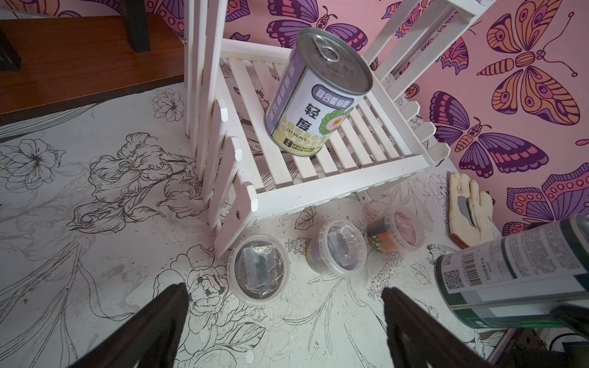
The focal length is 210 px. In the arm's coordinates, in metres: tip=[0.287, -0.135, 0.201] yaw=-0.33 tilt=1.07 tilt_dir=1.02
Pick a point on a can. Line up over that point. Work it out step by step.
Can: at (326, 82)
Going straight down, the gripper lands at: (225, 310)
Offset right in the picture: about 0.024 m
Offset up in the picture: about 0.131 m
Picture right, in the arm's axes = (cos(yaw), sin(yaw)) = (cos(-0.33), sin(-0.33)) = (0.946, -0.324)
Picture up, in the arm's axes = (-sin(yaw), cos(yaw)) = (0.324, 0.946)
Move = offset right * picture right + offset up * picture up = 0.024 * (0.946, -0.324) + 0.131 * (0.324, 0.946) = (0.065, 0.116) m
Goal = tip + move = (0.287, -0.135) + (0.065, 0.116) = (0.352, -0.019) m
Distance to move = sqrt(0.065^2 + 0.116^2) = 0.133 m
Lined up already (within 0.02 m)? 0.133 >= 0.02, so no
